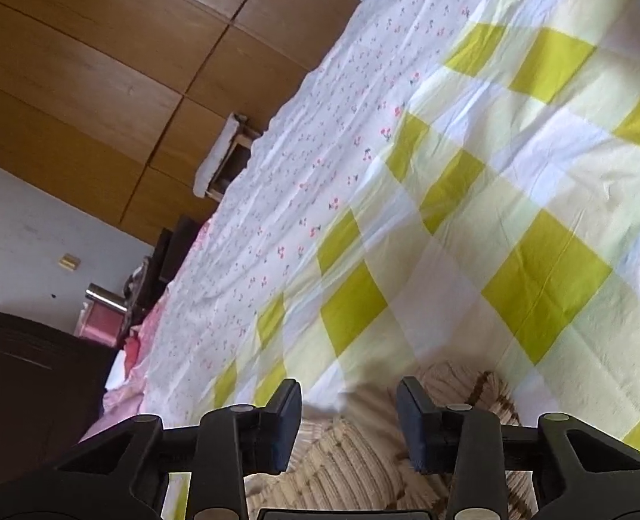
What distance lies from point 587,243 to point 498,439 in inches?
5.23

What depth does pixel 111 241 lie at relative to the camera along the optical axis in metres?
2.240

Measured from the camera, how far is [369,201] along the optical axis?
405mm

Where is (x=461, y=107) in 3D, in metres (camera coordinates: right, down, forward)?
(0.108, -0.120, 0.320)

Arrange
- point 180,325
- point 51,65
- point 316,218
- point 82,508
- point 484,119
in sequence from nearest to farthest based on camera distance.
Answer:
point 82,508 → point 484,119 → point 316,218 → point 180,325 → point 51,65

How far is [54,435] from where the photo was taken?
112.7 centimetres

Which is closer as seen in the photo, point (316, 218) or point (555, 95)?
point (555, 95)

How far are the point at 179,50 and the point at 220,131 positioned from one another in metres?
0.460

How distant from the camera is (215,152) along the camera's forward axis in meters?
1.905

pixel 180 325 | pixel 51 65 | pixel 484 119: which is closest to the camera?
pixel 484 119

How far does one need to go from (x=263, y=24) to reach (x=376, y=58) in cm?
154.9

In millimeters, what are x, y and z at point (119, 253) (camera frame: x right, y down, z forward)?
(-1071, -46, 2217)

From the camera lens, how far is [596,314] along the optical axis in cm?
15.5

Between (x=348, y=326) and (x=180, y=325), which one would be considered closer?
(x=348, y=326)

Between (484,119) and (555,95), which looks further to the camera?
(484,119)

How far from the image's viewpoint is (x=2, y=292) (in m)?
1.518

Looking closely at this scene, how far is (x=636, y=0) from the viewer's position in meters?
0.191

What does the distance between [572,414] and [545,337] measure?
0.129 ft

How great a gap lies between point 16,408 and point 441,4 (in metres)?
1.495

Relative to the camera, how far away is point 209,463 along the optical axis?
7.1 centimetres

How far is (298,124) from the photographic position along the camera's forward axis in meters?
0.785

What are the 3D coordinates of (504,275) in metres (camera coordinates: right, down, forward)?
(0.093, 0.007, 0.211)

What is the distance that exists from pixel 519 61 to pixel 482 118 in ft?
0.177
